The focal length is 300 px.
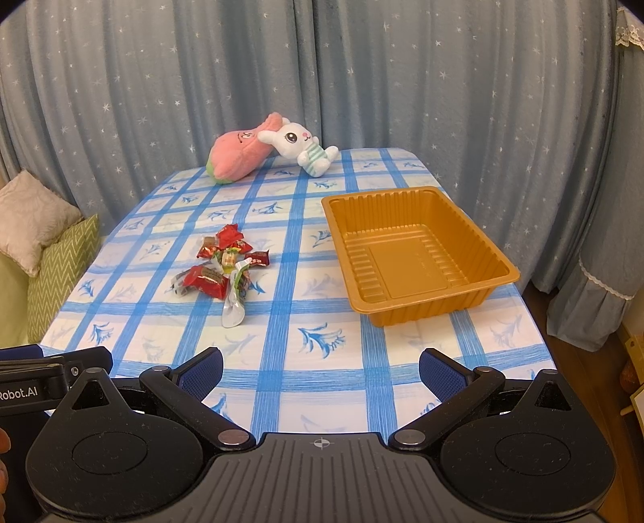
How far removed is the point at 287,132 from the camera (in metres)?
0.646

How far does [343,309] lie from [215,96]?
832mm

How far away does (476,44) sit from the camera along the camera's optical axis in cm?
64.9

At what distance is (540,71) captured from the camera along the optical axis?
646mm

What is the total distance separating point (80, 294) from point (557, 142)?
1476 mm

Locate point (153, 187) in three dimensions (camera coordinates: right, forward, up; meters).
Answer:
(-0.644, 0.992, 0.351)

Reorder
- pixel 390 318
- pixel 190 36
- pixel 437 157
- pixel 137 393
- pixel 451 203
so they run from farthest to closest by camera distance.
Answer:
pixel 437 157 > pixel 190 36 > pixel 451 203 > pixel 390 318 > pixel 137 393

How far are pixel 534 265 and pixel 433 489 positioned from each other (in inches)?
56.08

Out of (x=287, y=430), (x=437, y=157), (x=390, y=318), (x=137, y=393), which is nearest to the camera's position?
(x=137, y=393)

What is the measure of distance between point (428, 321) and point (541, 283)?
134.8 centimetres

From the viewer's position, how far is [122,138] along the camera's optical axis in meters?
0.835

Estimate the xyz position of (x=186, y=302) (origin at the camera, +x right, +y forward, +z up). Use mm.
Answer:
(-200, 416, -35)

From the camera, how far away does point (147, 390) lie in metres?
0.073

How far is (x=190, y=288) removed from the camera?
1.437 feet

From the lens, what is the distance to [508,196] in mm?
1021

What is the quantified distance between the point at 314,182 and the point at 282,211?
0.149m

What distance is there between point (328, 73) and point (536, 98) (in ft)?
2.448

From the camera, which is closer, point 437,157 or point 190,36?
point 190,36

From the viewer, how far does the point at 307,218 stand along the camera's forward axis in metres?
0.563

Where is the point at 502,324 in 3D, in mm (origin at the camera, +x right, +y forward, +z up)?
(231, 331, -59)

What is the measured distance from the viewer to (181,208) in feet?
2.173

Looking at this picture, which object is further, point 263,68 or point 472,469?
point 263,68

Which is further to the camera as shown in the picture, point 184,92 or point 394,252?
point 184,92
